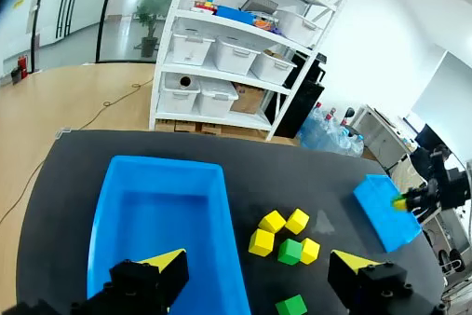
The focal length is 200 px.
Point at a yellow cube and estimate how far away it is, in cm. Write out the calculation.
Location: (262, 239)
Edges: (250, 239), (273, 247)
Span in pixels = sqrt((273 - 250)^2 + (247 - 239)^2) = 24 px
Actual span: about 3.7 cm
Distance = focal length * actual span / span in pixels = 200 * 3.7 / 24 = 30.8 cm
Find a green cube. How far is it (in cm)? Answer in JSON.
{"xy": [290, 308], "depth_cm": 22.7}
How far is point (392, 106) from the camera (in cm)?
247.4
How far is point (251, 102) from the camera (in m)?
1.71
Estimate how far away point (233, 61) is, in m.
1.23
